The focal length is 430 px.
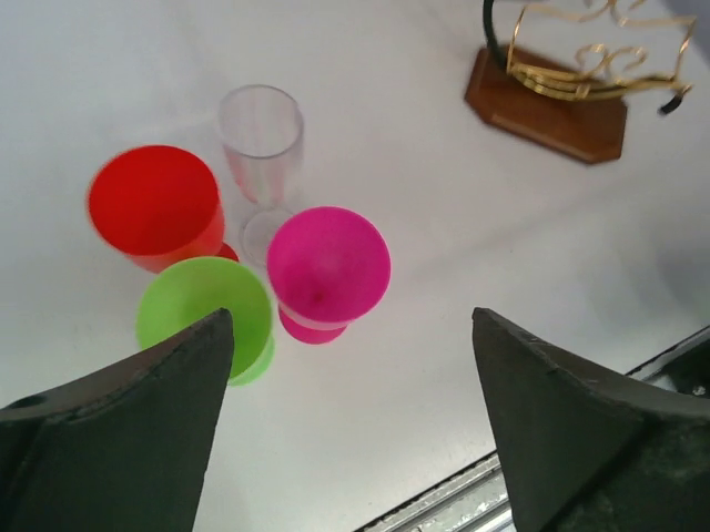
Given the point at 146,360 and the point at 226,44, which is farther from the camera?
the point at 226,44

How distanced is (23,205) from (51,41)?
0.206m

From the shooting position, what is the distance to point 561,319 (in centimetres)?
48.4

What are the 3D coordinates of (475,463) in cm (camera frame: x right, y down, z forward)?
(11.7, 19.7, 43.0)

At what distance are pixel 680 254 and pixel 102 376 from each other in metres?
0.635

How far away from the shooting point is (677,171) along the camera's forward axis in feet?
1.864

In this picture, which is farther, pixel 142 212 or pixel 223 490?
pixel 223 490

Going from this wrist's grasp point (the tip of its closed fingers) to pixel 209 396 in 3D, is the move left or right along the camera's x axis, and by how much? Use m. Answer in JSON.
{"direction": "left", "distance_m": 0.041}

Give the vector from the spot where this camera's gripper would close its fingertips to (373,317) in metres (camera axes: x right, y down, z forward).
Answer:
(0.018, 0.035, 0.305)

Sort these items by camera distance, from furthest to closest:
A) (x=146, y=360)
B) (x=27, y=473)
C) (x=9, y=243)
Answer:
1. (x=9, y=243)
2. (x=146, y=360)
3. (x=27, y=473)

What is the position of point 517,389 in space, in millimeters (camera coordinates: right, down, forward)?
(40, 31, 109)

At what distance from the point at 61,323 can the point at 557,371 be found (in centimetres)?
45.8

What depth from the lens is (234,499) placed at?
39.0 centimetres

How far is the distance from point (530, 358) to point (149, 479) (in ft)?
0.287

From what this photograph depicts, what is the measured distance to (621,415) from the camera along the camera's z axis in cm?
6.6

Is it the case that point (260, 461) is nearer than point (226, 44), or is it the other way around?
point (260, 461)

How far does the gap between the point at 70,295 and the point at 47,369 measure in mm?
71

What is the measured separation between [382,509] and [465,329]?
0.196 m

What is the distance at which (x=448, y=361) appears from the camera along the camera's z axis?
45.3 cm

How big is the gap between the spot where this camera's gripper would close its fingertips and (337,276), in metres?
0.184

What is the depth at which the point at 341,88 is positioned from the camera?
20.87 inches

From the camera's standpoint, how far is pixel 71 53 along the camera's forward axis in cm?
49.3

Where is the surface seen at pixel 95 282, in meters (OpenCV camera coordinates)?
(-0.260, 0.015, 0.425)

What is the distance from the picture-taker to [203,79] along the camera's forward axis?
1.664 ft

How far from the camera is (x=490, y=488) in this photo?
422mm

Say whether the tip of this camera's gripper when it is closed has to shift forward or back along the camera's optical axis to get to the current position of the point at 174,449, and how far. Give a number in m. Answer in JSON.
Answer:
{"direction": "back", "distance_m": 0.048}

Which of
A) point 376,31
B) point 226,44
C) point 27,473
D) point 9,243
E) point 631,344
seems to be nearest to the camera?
point 27,473
